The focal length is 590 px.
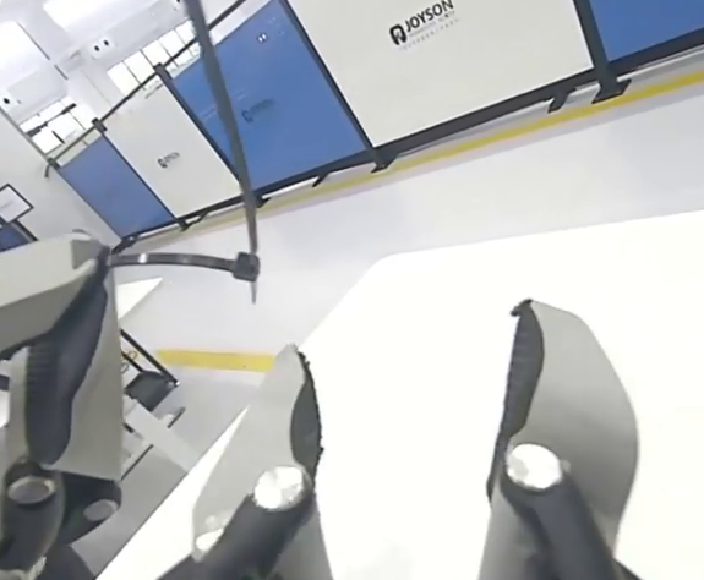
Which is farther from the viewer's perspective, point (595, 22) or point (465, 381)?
point (595, 22)

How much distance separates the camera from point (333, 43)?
299.0cm

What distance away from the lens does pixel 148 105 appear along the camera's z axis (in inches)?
159.88

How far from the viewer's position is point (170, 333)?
307.3 cm

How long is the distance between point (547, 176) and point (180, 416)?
66.30 inches

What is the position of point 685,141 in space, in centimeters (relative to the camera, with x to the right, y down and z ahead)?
(109.5, -47.2, 174.0)

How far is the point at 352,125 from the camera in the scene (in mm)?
3272

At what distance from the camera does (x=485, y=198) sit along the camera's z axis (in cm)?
222.4

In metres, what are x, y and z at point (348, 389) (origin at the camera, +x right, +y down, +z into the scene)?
(0.005, 0.099, 0.528)

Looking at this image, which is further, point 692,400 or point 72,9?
point 72,9

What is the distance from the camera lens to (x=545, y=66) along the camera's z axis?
245.4 centimetres

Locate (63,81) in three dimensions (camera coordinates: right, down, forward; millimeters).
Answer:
(-2691, -1944, 5954)

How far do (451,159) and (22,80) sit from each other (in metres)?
4.86

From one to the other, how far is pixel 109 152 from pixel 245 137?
1459 millimetres

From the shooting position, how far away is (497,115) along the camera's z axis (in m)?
2.73

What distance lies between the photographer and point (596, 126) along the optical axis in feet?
7.05

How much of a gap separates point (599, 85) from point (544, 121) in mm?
275

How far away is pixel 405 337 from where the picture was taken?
21.42 inches

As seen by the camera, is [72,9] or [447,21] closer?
[447,21]

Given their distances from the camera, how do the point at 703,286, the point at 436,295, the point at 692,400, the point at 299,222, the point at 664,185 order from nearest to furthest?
the point at 692,400
the point at 703,286
the point at 436,295
the point at 664,185
the point at 299,222

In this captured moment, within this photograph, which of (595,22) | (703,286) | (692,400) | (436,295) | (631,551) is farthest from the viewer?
(595,22)

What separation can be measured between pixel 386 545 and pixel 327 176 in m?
3.44

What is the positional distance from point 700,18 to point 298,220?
2089 mm
